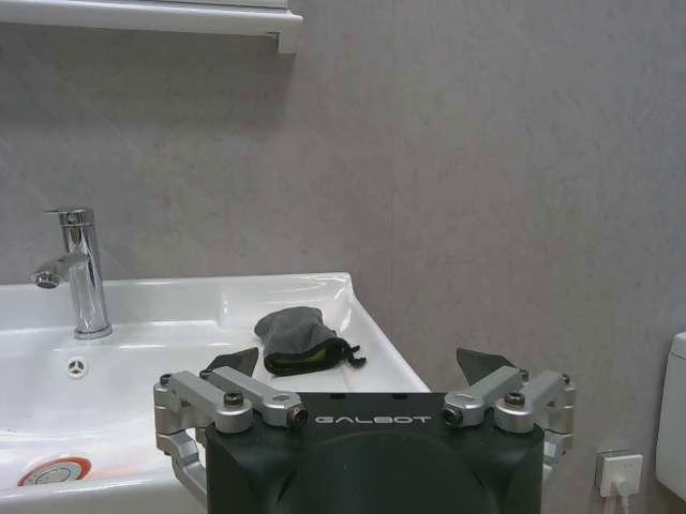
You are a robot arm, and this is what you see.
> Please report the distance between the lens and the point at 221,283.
approx. 69.4 centimetres
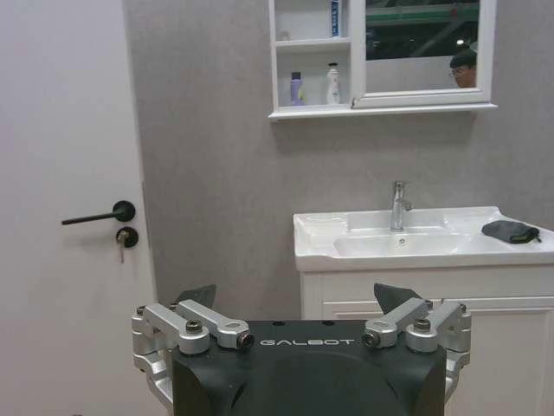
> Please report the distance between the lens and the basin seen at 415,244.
approx. 125.2 centimetres
